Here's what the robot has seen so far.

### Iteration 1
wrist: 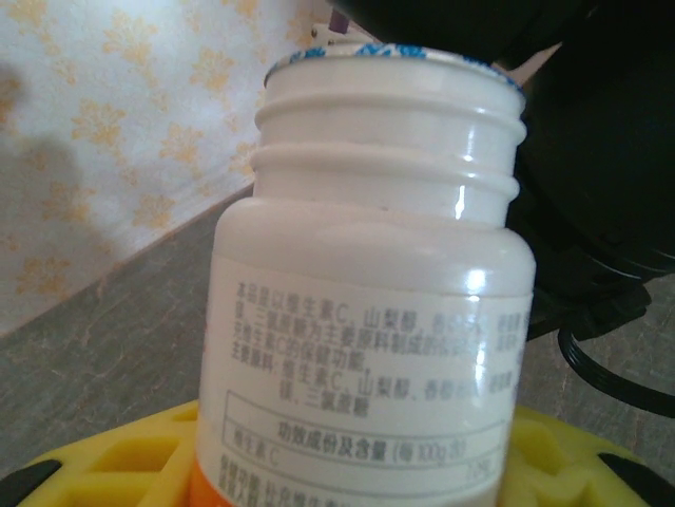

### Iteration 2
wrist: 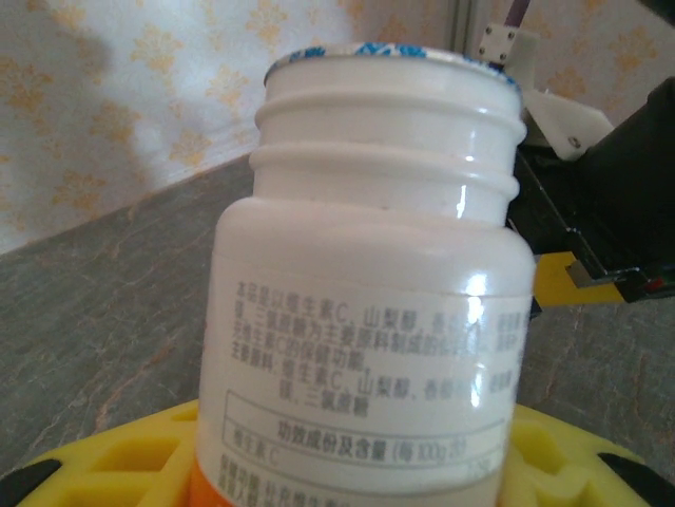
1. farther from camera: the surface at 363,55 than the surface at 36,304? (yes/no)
no
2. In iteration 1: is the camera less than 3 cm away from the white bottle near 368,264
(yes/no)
no
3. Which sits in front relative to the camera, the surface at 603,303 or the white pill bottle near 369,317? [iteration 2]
white pill bottle near 369,317
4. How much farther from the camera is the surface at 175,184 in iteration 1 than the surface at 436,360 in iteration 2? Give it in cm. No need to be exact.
48
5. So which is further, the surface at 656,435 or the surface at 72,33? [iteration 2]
surface at 72,33
